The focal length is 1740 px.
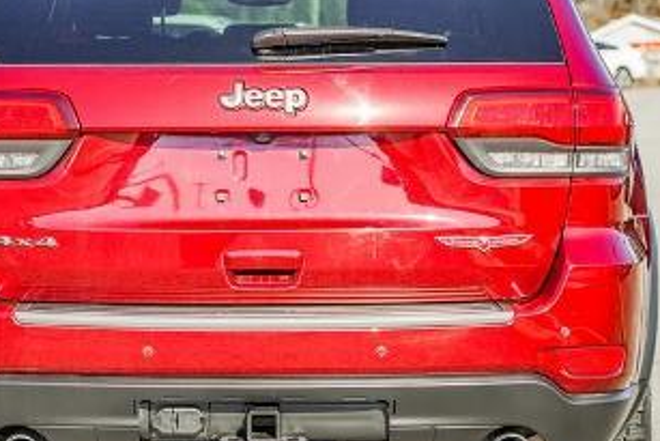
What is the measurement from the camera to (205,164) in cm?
389

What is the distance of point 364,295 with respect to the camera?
3.91 metres

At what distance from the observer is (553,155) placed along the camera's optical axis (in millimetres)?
3953

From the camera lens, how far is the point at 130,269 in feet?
12.8

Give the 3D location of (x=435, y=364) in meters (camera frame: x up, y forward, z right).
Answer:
(-0.32, 3.90, 0.23)

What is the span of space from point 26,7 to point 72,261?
65cm

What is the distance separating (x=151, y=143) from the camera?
3892mm

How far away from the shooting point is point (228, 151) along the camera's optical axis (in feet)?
12.8

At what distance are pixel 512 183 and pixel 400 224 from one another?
27cm

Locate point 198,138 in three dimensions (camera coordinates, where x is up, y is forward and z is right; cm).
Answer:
(18, 388, -29)

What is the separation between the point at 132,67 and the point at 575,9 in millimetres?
1087

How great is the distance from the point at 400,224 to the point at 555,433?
0.62 meters

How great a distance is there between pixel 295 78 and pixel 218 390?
72 cm

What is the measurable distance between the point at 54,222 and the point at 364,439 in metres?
0.86

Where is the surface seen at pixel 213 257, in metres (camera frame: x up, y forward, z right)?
(-0.08, 3.88, -0.26)

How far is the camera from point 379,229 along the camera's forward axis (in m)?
3.87

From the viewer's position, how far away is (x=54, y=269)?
392 centimetres

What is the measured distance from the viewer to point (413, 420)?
155 inches
